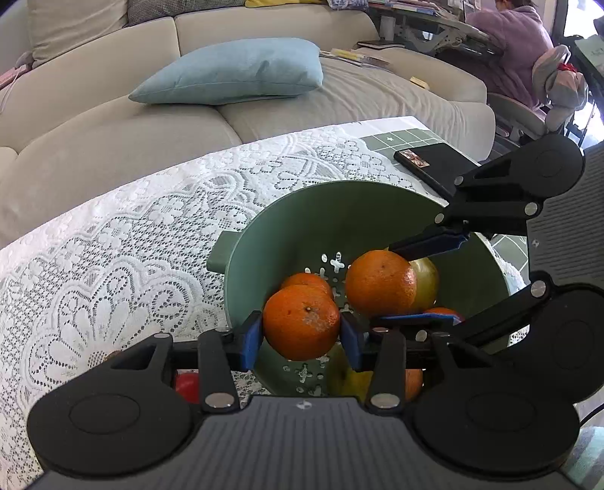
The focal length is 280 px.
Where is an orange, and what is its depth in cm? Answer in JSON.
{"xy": [302, 320], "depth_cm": 13.7}
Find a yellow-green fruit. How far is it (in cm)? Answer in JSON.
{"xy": [426, 283], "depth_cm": 19.8}
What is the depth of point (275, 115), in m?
0.536
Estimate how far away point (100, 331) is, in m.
0.214
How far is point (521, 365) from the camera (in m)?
0.074
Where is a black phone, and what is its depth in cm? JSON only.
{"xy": [433, 163], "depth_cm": 40.2}
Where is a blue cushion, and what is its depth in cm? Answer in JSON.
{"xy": [234, 71], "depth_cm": 50.3}
